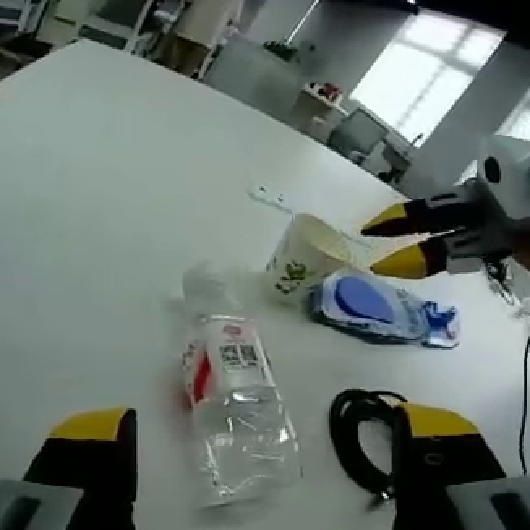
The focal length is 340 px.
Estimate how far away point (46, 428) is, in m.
0.151
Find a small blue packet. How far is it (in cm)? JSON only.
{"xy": [357, 303], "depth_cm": 42.8}
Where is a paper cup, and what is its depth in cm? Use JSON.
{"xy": [313, 252], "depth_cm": 32.0}
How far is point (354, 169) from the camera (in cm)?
115.4
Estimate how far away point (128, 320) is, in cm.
24.3
